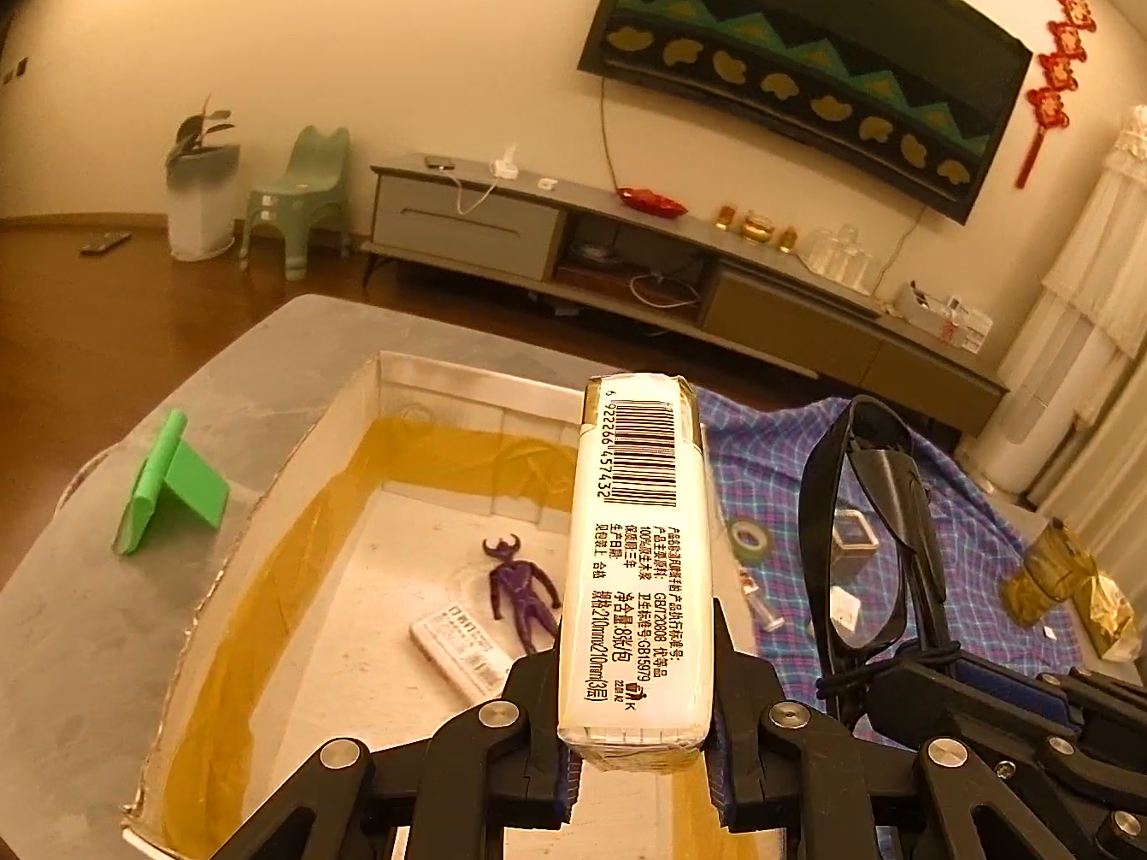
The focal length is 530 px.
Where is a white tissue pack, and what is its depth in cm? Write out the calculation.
Location: (638, 561)
Edges: (567, 571), (711, 569)
Span in pixels = √((711 − 567)² + (571 − 569)²) = 144 px
Real span ≈ 2.4 cm
Depth = focal length × real span / span in pixels = 530 × 2.4 / 144 = 8.8 cm
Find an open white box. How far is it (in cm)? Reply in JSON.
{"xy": [219, 595], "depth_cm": 15.5}
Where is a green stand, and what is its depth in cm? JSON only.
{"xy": [194, 483], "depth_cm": 27.7}
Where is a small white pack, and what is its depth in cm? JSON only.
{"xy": [467, 650], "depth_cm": 28.2}
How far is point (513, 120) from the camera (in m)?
1.44
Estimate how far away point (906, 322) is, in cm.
166.5
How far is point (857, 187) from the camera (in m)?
1.53
